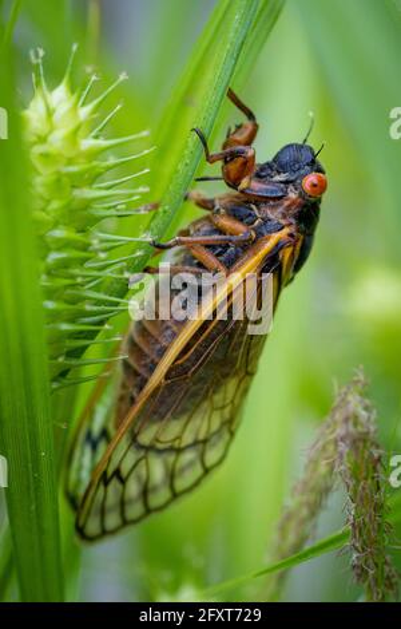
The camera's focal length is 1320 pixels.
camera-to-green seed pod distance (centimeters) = 10.1
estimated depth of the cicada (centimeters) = 12.8
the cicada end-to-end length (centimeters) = 4.3
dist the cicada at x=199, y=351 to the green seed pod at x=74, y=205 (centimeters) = 3.1
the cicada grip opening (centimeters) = 1.2
